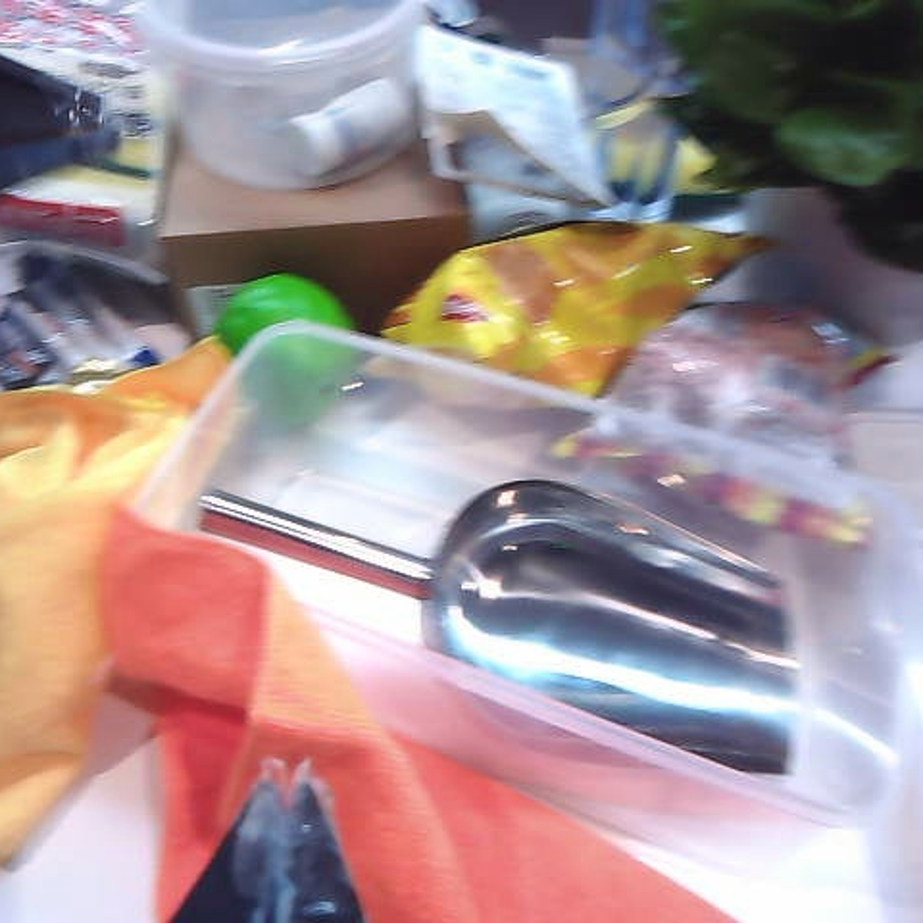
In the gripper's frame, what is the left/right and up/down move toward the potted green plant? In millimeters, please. You'd go 188 millimeters to the right and 23 millimeters up.
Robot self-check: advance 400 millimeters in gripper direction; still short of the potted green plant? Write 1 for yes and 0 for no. 0
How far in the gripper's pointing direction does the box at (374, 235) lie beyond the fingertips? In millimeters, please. 415 millimeters.
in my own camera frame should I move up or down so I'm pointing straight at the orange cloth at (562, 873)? Go down to aim at the orange cloth at (562, 873).
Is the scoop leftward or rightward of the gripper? Right, I think.
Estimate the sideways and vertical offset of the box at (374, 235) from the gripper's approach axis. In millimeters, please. To line the gripper up with the box at (374, 235) in its own frame, it should move 7 millimeters to the right and 66 millimeters down.
